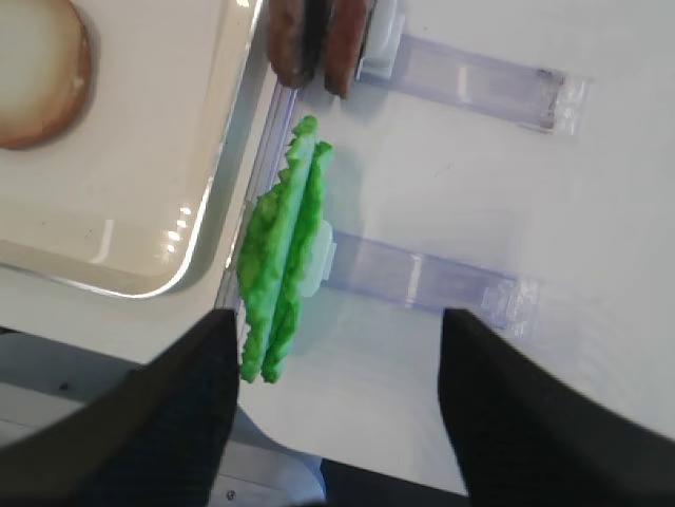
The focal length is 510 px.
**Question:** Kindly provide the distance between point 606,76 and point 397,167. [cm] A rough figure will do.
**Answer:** That's roughly 14 centimetres.

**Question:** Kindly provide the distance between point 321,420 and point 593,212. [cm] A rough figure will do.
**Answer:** That's roughly 21 centimetres.

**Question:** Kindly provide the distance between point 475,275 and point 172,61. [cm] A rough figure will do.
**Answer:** That's roughly 22 centimetres.

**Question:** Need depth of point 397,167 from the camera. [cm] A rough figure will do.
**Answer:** Maybe 31 centimetres.

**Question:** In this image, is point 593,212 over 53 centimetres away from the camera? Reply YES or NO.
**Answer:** NO

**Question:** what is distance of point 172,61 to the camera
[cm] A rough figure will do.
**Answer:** Looks like 31 centimetres.

